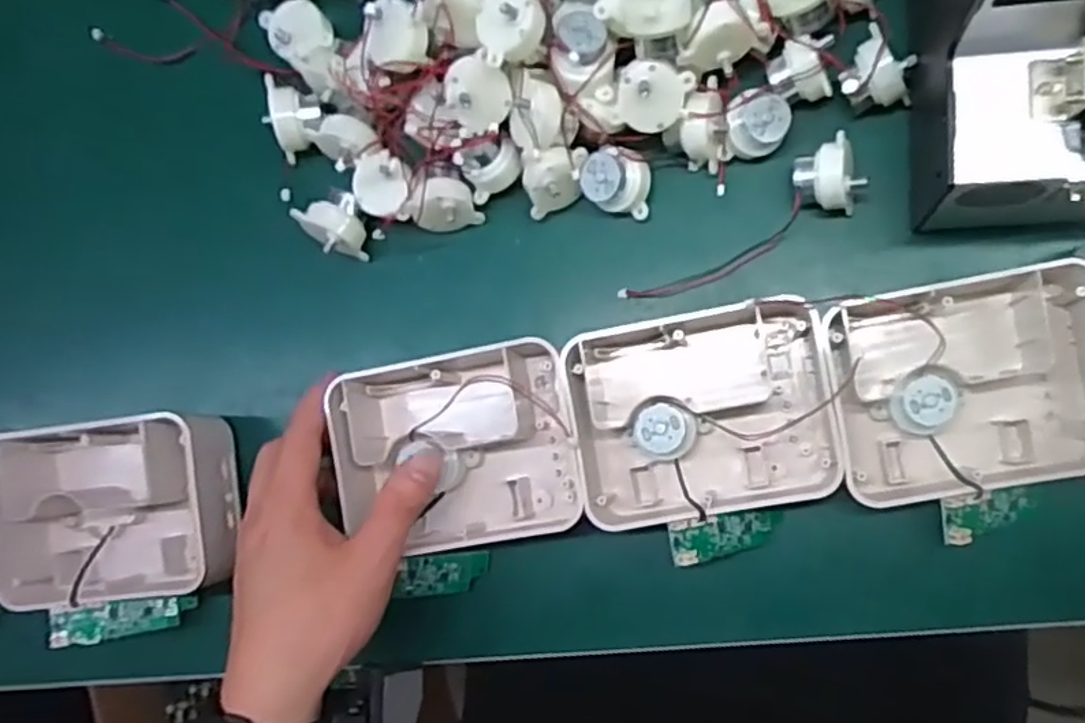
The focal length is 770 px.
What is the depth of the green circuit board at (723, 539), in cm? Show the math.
Edges: (668, 540), (778, 521)
True size: about 5.7 cm
Size in the image = sqrt((778 - 668)^2 + (540 - 521)^2) = 112 px
Depth = focal length * true size / size in the image = 770 * 5.7 / 112 = 39.2 cm
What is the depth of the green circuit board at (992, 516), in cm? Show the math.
Edges: (940, 518), (1034, 503)
True size: about 4.6 cm
Size in the image = sqrt((1034 - 940)^2 + (518 - 503)^2) = 95 px
Depth = focal length * true size / size in the image = 770 * 4.6 / 95 = 37.3 cm
